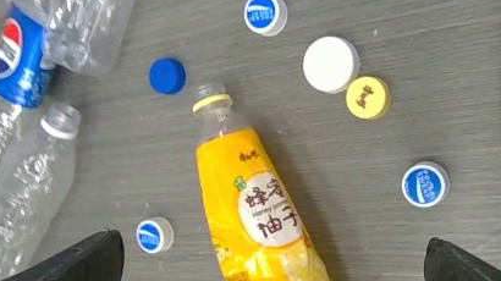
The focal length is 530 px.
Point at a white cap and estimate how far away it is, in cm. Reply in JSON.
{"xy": [329, 60], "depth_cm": 37.8}
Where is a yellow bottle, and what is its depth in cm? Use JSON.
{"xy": [271, 268], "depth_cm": 36.8}
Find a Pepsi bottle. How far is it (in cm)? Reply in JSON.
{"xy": [5, 116], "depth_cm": 48.1}
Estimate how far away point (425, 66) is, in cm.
36.1
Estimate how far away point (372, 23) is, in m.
0.373
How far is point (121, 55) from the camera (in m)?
0.471
